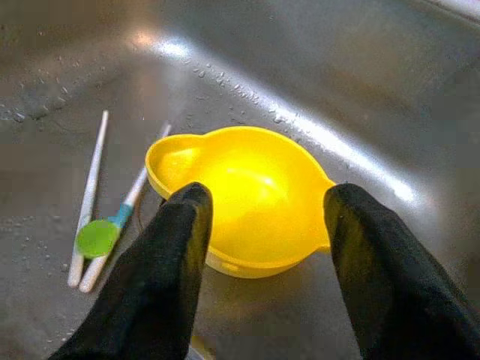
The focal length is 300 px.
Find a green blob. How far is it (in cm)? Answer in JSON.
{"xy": [97, 236], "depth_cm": 19.1}
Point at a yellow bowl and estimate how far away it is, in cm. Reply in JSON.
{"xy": [267, 185], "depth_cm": 23.2}
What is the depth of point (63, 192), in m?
0.205
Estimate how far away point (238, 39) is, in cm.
26.8
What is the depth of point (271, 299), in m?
0.203
